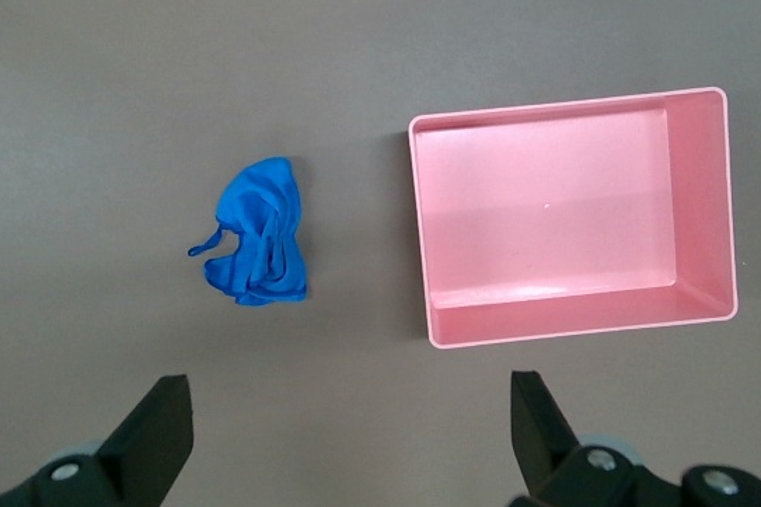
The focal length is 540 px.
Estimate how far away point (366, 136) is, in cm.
64.3
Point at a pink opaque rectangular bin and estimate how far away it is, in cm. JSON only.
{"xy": [575, 217], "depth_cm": 64.5}
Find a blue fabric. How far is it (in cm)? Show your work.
Pixel: (264, 273)
Opposite edges: (240, 174), (250, 305)
Size in the image = sqrt((250 - 240)^2 + (305 - 174)^2) = 131 px
Physical size: about 15.6 cm
Depth = focal length * physical size / size in the image = 540 * 15.6 / 131 = 64.3 cm
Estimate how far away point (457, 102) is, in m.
0.638
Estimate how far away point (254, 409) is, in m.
0.671
